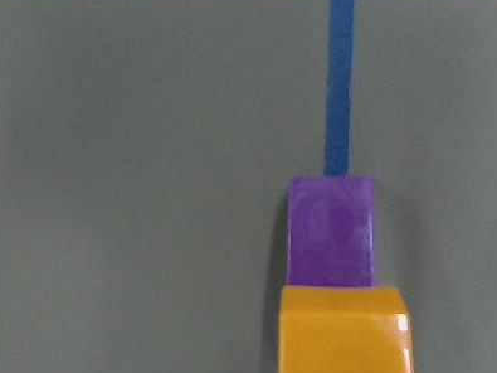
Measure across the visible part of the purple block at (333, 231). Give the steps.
True size ≈ 2.9 cm
Opposite edges: (288, 231), (371, 231)
Apparent size = 371 − 288 = 83 px
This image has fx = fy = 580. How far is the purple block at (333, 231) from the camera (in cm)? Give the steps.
Distance from the camera = focal length × true size ÷ apparent size = 580 × 2.9 ÷ 83 = 20.3 cm
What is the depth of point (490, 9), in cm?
22.6
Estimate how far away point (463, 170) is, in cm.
22.7
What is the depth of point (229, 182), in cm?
23.6
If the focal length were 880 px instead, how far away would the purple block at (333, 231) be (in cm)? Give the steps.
Distance from the camera = focal length × true size ÷ apparent size = 880 × 2.9 ÷ 83 = 30.7 cm
